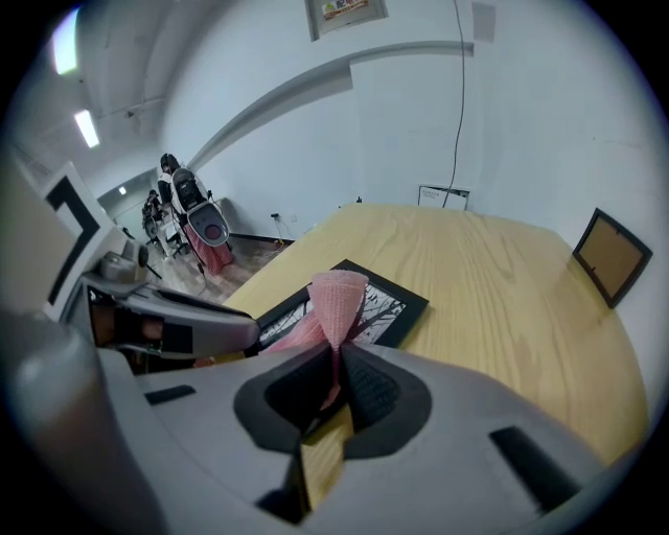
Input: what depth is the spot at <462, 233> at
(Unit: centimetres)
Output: From the lens, the spot at <462, 233> is about 24cm away.
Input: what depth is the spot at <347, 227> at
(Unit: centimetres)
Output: From the lens, the spot at <347, 227> is about 32cm away.
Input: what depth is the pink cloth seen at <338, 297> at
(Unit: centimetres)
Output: From the lens, the pink cloth seen at <338, 297> is about 11cm away.
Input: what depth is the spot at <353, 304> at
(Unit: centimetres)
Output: From the lens, the spot at <353, 304> is about 11cm away.
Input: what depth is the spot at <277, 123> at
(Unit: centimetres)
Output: From the lens, the spot at <277, 123> is about 100cm away.
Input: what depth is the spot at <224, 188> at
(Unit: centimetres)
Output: From the lens, the spot at <224, 188> is about 183cm away.
